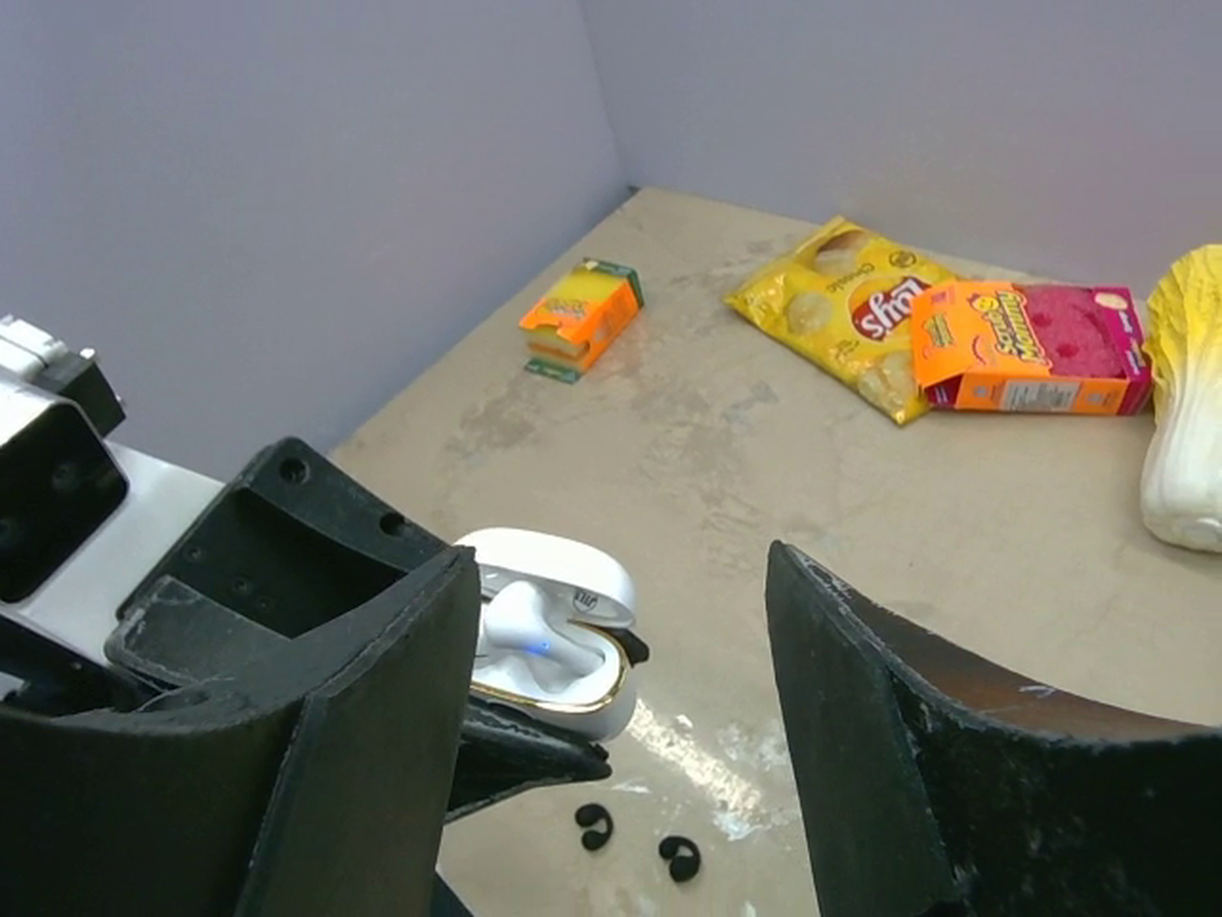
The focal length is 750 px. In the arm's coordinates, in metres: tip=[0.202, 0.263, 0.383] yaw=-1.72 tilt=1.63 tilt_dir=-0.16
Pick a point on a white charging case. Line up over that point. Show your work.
White charging case: at (583, 581)
Going straight down, the gripper lands: below the image
Gap right in the image ≈ -0.014 m
Gap up in the image ≈ 0.012 m
Image right, in the arm's axes = (cos(yaw), sin(yaw)) = (cos(-1.72), sin(-1.72)) = (-0.149, -0.989)
Image up, in the arm's axes = (-sin(yaw), cos(yaw)) = (0.989, -0.149)
Move = gap right · image right + gap up · image up = -0.014 · (-0.149, -0.989) + 0.012 · (0.989, -0.149) = (0.014, 0.012) m
New position = tip + move = (0.202, 0.263) + (0.014, 0.012) = (0.216, 0.275) m
Length of the move = √(0.014² + 0.012²) = 0.018 m
Lined up before the move (within 0.02 m)? 0.018 < 0.02, so yes
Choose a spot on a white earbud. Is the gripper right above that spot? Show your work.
White earbud: at (510, 621)
Going straight down, the gripper lands: below the image
Gap right in the image ≈ -0.033 m
Gap up in the image ≈ 0.007 m
Image right, in the arm's axes = (cos(yaw), sin(yaw)) = (cos(-1.72), sin(-1.72)) = (-0.149, -0.989)
Image up, in the arm's axes = (-sin(yaw), cos(yaw)) = (0.989, -0.149)
Move = gap right · image right + gap up · image up = -0.033 · (-0.149, -0.989) + 0.007 · (0.989, -0.149) = (0.012, 0.032) m
New position = tip + move = (0.202, 0.263) + (0.012, 0.032) = (0.214, 0.295) m
Length of the move = √(0.012² + 0.032²) = 0.034 m
Lined up (within 0.02 m)? 0.034 ≥ 0.02, so no
